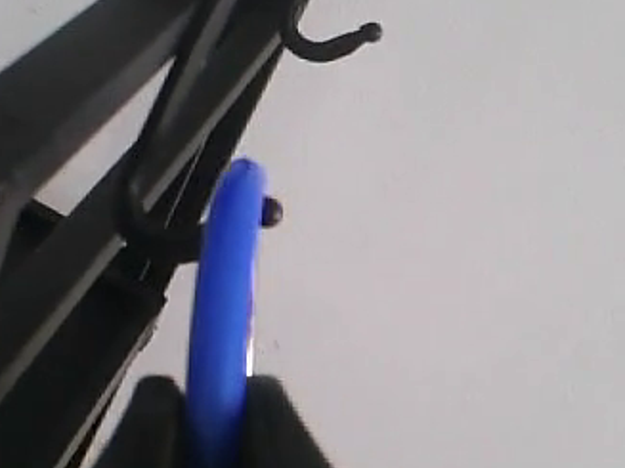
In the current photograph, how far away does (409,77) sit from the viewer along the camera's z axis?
14.31 inches

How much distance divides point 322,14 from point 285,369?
0.626ft

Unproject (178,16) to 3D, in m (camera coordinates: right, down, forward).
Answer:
(-0.019, -0.030, 0.129)

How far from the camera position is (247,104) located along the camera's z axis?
0.302 meters

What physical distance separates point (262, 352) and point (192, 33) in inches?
13.48

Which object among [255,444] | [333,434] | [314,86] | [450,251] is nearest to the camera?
[255,444]

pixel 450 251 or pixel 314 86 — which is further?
pixel 450 251

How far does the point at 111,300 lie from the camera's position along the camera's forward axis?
361 millimetres

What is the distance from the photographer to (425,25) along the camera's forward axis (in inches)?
13.79

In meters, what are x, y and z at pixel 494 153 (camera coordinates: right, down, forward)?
(0.071, -0.032, 0.379)

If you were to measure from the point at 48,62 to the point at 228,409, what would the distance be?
44mm

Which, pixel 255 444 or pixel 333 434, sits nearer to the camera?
pixel 255 444

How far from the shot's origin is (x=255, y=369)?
47.5 cm

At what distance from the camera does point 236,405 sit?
10.5 centimetres

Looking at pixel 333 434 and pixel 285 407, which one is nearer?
pixel 285 407

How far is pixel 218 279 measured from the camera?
10.4cm

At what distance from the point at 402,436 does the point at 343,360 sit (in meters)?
0.056

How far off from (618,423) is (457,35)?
0.685ft

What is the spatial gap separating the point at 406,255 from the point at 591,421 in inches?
4.86

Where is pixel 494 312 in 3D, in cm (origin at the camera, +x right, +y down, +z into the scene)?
(7.9, 3.4, 42.8)

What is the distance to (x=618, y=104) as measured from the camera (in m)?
0.359

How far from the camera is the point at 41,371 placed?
0.325 meters

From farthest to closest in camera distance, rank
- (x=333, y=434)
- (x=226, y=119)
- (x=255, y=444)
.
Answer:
(x=333, y=434) → (x=226, y=119) → (x=255, y=444)
